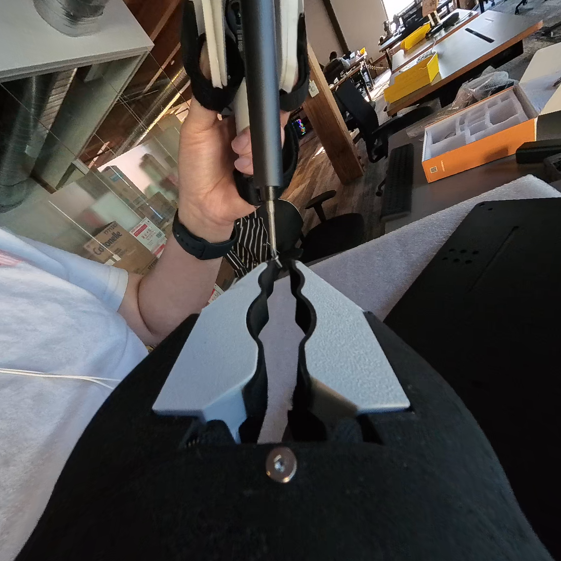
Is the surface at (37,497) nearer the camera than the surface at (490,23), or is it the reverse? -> The surface at (37,497)
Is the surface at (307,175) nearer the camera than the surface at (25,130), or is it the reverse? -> The surface at (25,130)
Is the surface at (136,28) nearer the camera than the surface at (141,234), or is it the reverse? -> The surface at (141,234)
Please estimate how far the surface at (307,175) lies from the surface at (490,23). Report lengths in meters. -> 3.09 metres
